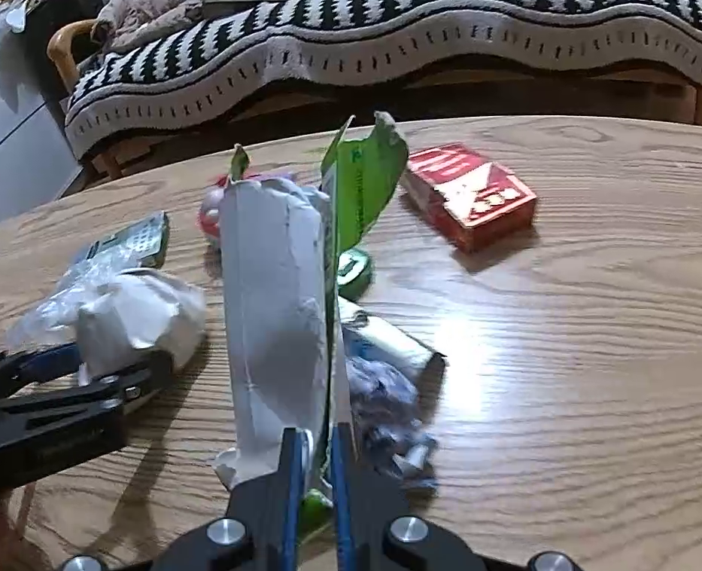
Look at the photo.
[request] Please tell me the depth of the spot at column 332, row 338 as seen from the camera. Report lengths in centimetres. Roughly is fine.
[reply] 13 cm or so.
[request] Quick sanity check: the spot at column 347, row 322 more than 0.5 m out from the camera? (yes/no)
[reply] No
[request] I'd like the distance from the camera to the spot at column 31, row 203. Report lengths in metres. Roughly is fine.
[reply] Its depth is about 1.34 m.
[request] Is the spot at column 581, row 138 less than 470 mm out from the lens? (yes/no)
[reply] Yes
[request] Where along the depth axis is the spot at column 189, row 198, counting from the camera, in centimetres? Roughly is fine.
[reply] Depth: 41 cm.
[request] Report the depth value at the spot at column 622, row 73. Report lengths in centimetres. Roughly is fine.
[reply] It's 81 cm away.
